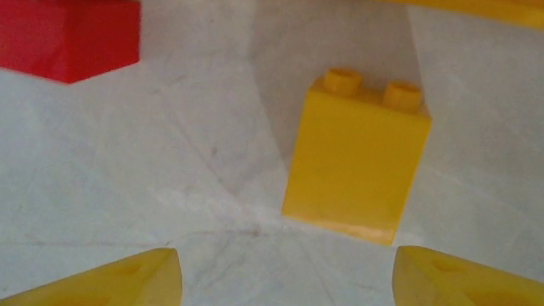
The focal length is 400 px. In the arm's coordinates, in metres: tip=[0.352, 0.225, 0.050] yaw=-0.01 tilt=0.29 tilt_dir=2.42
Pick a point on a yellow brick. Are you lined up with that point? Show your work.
Yellow brick: at (357, 157)
Going straight down, the gripper lands at: (300, 223)
Offset right in the picture ~ 0.015 m
Offset up in the picture ~ 0.021 m
Picture right, in the arm's axes = (cos(yaw), sin(yaw)) = (cos(-0.01), sin(-0.01)) = (1.000, -0.010)
Picture up, in the arm's axes = (-sin(yaw), cos(yaw)) = (0.010, 1.000)
Move = offset right * picture right + offset up * picture up = 0.015 * (1.000, -0.010) + 0.021 * (0.010, 1.000) = (0.015, 0.021) m
Target = tip + move = (0.352, 0.225) + (0.015, 0.021) = (0.367, 0.246) m
Length of the move = sqrt(0.015**2 + 0.021**2) = 0.026 m
Lined up (within 0.02 m)? 0.026 >= 0.02, so no
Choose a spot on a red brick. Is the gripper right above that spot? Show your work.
Red brick: at (47, 25)
Going straight down, the gripper lands at: (300, 223)
Offset right in the picture ~ -0.059 m
Offset up in the picture ~ 0.055 m
Picture right, in the arm's axes = (cos(yaw), sin(yaw)) = (cos(-0.01), sin(-0.01)) = (1.000, -0.010)
Picture up, in the arm's axes = (-sin(yaw), cos(yaw)) = (0.010, 1.000)
Move = offset right * picture right + offset up * picture up = -0.059 * (1.000, -0.010) + 0.055 * (0.010, 1.000) = (-0.058, 0.056) m
Target = tip + move = (0.352, 0.225) + (-0.058, 0.056) = (0.294, 0.281) m
Length of the move = sqrt((-0.058)**2 + 0.056**2) = 0.081 m
Lined up (within 0.02 m)? 0.081 >= 0.02, so no
